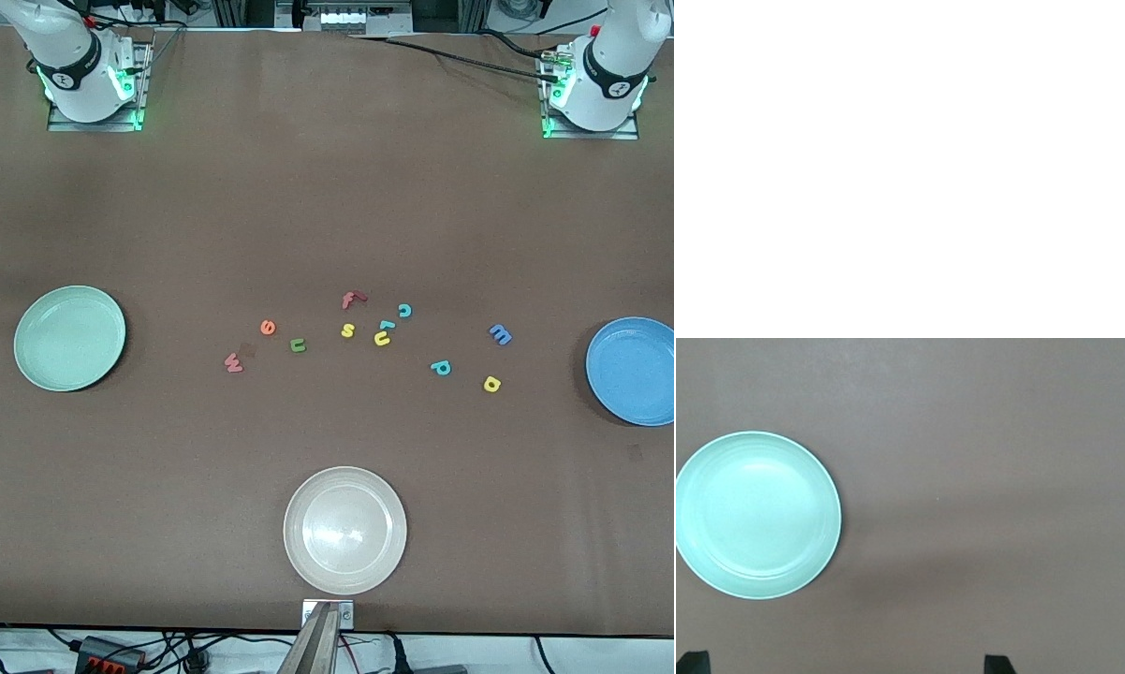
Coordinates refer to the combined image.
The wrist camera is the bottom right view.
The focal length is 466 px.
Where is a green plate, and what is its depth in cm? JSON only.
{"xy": [755, 513], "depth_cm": 56.0}
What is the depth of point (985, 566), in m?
0.573
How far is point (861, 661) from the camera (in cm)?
58.9
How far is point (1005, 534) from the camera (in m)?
0.569
